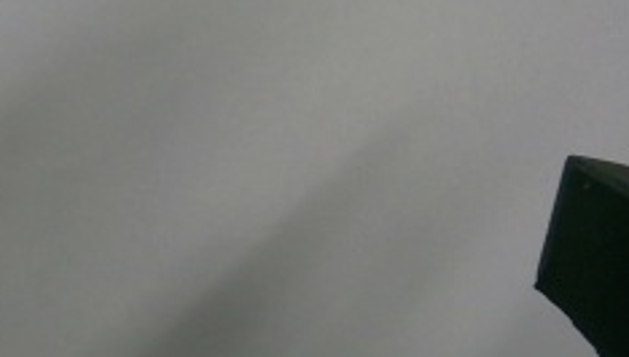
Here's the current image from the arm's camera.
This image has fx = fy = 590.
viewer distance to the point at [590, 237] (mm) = 90
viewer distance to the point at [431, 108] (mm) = 167
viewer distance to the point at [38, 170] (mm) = 143
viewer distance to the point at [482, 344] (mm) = 158
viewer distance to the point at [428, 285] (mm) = 158
